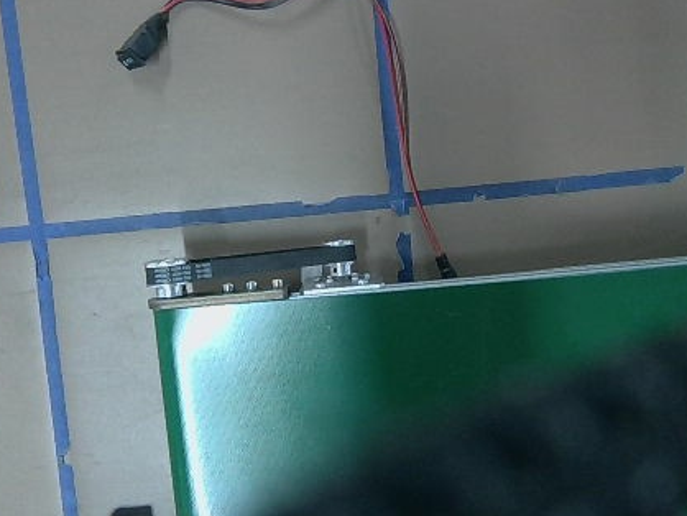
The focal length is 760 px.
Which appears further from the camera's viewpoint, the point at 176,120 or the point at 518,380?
the point at 176,120

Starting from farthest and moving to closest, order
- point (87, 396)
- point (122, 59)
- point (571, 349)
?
point (87, 396) > point (122, 59) > point (571, 349)

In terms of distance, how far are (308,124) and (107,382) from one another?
0.218 metres

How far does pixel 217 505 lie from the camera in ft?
1.461

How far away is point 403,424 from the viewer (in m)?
0.441

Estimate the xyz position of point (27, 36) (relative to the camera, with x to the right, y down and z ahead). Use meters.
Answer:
(-0.204, -0.143, 0.484)

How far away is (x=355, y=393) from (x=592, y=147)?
22.2 centimetres

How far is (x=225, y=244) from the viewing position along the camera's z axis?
0.499 m

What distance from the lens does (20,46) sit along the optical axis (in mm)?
485

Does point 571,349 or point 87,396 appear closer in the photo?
point 571,349

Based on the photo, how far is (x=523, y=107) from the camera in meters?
0.493

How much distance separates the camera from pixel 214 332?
43.4 centimetres

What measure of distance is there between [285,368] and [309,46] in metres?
0.206

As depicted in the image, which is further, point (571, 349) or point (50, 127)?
point (50, 127)

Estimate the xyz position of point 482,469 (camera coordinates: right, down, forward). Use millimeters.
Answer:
(23, 36, 130)

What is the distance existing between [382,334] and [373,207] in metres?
0.099

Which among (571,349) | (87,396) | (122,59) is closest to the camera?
(571,349)

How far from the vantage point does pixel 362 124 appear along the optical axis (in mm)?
492

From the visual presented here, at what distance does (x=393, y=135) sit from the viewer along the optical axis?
49.3cm

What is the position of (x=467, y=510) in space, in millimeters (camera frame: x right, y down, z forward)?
(20, 41, 124)

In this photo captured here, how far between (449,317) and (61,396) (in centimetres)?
26.7

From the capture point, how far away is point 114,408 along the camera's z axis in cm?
50.9

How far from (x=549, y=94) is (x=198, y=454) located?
31.2 centimetres
